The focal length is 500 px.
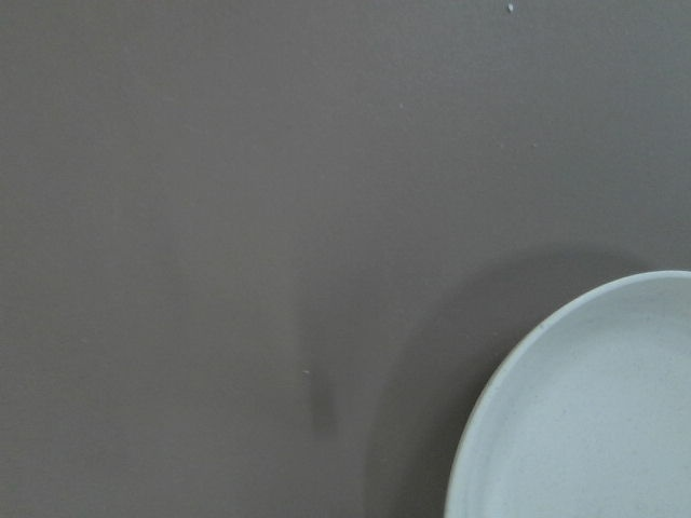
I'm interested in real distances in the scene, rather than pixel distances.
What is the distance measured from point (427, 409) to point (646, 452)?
100mm

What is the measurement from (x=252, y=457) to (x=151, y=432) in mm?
38

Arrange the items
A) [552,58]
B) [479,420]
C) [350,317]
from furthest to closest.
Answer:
[552,58] > [350,317] > [479,420]

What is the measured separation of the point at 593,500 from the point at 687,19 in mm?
239

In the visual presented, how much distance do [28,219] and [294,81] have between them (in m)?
0.115

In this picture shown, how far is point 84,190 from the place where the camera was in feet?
0.619

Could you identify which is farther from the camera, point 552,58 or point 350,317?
point 552,58

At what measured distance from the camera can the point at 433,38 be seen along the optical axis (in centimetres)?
22.4

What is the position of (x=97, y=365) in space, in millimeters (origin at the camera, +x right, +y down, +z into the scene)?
(-91, 38, 184)

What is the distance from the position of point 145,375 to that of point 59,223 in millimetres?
64

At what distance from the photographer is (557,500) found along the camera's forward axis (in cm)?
20.7

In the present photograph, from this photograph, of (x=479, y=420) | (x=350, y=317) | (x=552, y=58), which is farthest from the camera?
(x=552, y=58)

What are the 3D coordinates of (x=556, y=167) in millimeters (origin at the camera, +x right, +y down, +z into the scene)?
(97, -43, 231)

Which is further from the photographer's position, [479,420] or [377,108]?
[377,108]

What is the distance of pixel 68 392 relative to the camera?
0.595ft

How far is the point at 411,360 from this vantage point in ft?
0.685

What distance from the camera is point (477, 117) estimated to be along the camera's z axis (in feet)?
0.738

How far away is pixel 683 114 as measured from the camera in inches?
9.79

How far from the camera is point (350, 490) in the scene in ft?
0.652

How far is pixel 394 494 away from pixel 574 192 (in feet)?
0.510

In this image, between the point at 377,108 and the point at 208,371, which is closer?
the point at 208,371

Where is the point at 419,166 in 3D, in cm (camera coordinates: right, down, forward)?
(3.2, -4.1, 21.7)

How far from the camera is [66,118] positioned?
0.190m
